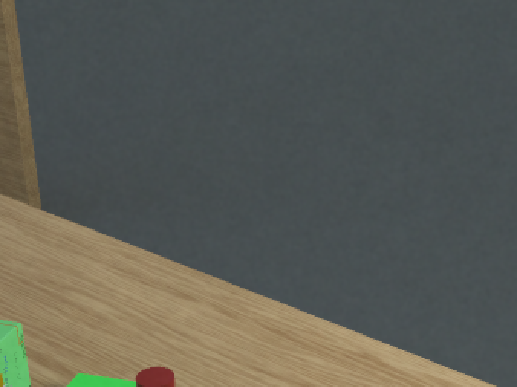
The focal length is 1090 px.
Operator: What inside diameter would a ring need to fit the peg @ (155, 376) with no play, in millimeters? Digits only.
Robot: 26
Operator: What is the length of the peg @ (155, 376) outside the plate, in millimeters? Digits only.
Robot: 20
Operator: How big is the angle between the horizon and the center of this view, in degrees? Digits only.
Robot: 23
